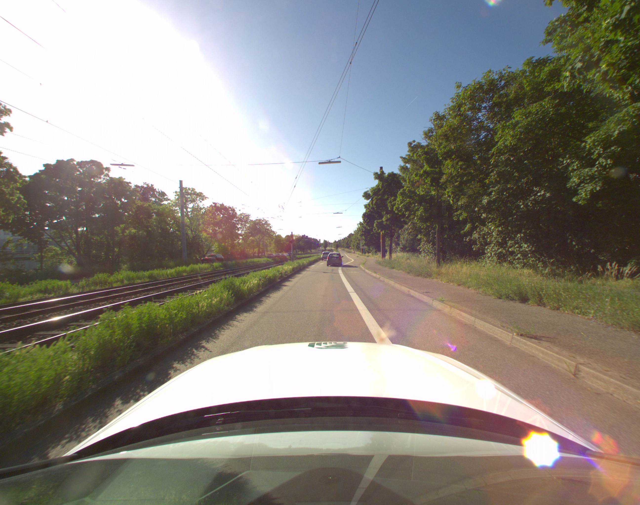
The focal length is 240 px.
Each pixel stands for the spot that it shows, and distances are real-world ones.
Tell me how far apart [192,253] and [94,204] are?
62.7 ft

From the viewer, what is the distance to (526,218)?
35.4ft

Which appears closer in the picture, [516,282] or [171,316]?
[171,316]

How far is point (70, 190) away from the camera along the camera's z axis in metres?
22.2

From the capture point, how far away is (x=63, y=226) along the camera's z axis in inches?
837

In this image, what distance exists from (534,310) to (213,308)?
7273 millimetres

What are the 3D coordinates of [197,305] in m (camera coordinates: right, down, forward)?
(-2.73, 1.16, 5.15)

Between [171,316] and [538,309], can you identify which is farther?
[538,309]

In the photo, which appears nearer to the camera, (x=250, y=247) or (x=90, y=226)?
(x=90, y=226)

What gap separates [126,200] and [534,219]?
3545 cm

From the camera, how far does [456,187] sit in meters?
11.6

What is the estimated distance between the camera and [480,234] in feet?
51.4

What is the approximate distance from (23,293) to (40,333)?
5.59 meters

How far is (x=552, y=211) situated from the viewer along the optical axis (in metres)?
9.84

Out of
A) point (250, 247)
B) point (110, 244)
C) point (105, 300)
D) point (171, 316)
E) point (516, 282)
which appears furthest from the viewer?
point (250, 247)

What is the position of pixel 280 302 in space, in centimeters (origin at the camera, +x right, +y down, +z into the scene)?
(-135, 158, 738)

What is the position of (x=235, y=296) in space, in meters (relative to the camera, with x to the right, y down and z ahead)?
(-2.73, 1.36, 7.36)

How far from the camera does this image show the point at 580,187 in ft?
26.8

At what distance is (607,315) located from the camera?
4469 mm

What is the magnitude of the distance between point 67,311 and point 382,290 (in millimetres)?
9670

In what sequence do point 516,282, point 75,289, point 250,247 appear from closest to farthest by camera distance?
point 516,282, point 75,289, point 250,247

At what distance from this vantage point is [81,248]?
2521cm

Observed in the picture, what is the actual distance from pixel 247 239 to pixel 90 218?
42.5 meters
